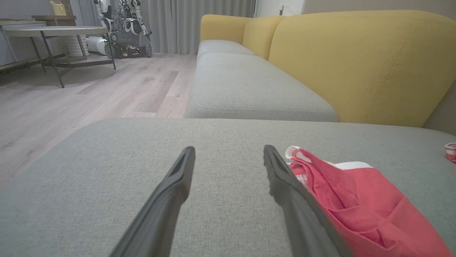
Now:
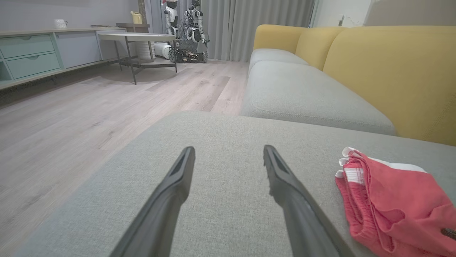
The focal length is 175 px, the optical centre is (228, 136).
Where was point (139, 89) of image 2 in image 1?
[67, 94]
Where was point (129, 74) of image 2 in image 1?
[54, 76]
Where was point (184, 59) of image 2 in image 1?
[125, 54]
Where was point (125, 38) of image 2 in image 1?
[41, 33]
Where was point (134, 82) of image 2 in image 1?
[61, 85]
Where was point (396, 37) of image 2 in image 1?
[330, 23]
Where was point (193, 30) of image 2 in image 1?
[132, 21]
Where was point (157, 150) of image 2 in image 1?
[47, 187]
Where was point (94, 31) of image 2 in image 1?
[0, 26]
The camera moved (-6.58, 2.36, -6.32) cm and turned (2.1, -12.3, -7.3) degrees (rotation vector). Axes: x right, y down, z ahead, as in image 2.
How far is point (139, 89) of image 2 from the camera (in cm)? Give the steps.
Same point in image 1: (67, 94)
Lens distortion: too large to triangulate
Depth ≈ 169.5 cm
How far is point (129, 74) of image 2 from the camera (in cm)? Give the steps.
Same point in image 1: (54, 76)
Lens distortion: too large to triangulate
Depth ≈ 213.3 cm
